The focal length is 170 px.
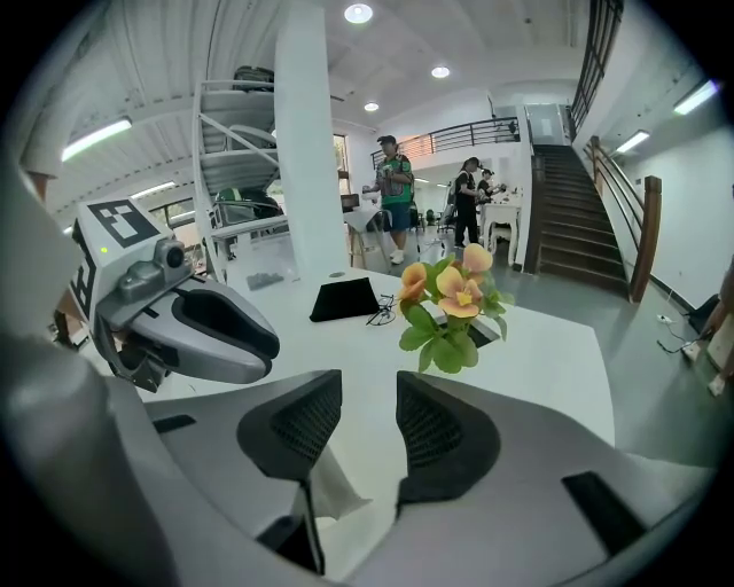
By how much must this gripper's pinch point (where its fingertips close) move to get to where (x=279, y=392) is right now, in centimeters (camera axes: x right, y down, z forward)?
(-3.6, -0.3, -3.7)

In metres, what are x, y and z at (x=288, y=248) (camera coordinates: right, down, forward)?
(-0.505, -0.247, 1.016)

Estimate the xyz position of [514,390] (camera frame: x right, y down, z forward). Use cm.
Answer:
(17.1, 12.1, 15.1)

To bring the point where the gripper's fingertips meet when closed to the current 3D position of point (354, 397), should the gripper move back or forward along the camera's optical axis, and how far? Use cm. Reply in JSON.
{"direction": "forward", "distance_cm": 7.6}

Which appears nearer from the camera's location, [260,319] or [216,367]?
[216,367]

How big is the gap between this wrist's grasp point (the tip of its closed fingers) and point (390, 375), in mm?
121

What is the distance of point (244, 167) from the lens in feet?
2.977

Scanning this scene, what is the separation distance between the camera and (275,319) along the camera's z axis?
1.224 feet

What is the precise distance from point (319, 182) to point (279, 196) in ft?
18.742

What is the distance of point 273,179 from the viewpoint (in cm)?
129.5

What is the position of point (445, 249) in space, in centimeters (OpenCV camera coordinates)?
(143.6, -72.0, 307.6)

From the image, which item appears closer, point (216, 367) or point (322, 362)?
point (216, 367)

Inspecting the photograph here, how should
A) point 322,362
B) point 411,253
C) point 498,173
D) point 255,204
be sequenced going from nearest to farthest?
point 322,362 → point 255,204 → point 411,253 → point 498,173

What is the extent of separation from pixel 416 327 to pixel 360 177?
7.653 metres

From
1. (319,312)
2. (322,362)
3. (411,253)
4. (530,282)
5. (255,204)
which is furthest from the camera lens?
(411,253)

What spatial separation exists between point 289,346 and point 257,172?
146.8 centimetres

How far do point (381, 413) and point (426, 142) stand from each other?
752.1cm

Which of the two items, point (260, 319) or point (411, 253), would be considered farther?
point (411, 253)

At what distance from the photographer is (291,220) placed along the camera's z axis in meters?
0.860

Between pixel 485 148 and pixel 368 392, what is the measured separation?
261.78 inches

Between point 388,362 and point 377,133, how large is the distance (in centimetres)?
909.5

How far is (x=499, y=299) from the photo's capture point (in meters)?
0.136

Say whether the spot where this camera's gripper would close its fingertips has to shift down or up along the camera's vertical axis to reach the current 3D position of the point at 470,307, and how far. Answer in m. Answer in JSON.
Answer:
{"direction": "up", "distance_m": 0.037}

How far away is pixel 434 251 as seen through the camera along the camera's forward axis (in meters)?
2.980

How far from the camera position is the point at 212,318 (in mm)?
125

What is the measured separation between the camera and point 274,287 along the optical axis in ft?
3.410

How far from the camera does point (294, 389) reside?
0.074 metres
